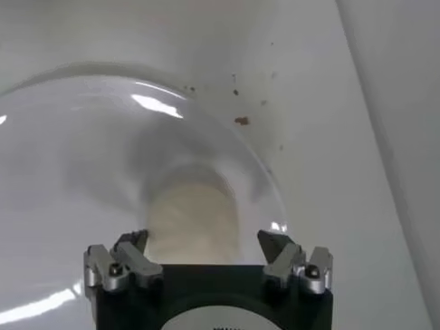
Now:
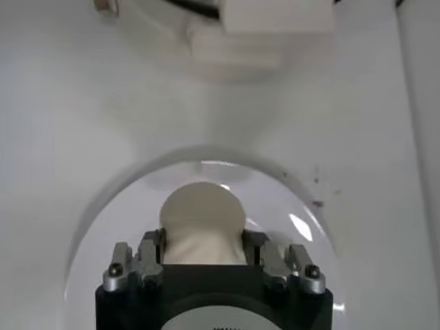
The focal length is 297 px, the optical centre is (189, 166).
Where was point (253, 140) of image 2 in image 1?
[144, 50]
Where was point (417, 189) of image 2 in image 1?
[356, 85]
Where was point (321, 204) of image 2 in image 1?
[246, 121]
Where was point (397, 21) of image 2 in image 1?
out of view
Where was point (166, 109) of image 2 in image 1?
[8, 22]
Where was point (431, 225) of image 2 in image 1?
[377, 125]
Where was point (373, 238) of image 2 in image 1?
[316, 152]
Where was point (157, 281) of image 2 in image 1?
on the gripper
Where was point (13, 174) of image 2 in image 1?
out of view
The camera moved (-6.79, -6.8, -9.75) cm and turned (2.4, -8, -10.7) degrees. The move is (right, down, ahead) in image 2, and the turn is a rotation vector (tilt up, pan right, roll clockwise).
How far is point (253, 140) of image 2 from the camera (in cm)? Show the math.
In image 1: (144, 50)
Lens distortion: small
Without the rotation = (144, 50) rotated by (-2.4, 8, 10.7) degrees = (207, 62)
Disparity in y = 62 − 140 = -78 px
Pixels from centre = 62 − 166 = -104 px
Depth = (focal length × move down − pixels from centre × move ahead) / disparity = (297 × (-6.8) − (-104) × (-9.75)) / (-78) = (-2019.6 − 1014) / (-78) = -3033.6 / (-78) = 38.9 cm
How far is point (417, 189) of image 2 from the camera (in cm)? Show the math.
In image 1: (356, 85)
Lens distortion: small
Without the rotation = (356, 85) rotated by (-2.4, 8, 10.7) degrees = (426, 130)
Disparity in y = 130 − 189 = -59 px
Pixels from centre = 130 − 166 = -36 px
Depth = (focal length × move down − pixels from centre × move ahead) / disparity = (297 × (-6.8) − (-36) × (-9.75)) / (-59) = (-2019.6 − 351) / (-59) = -2370.6 / (-59) = 40.2 cm
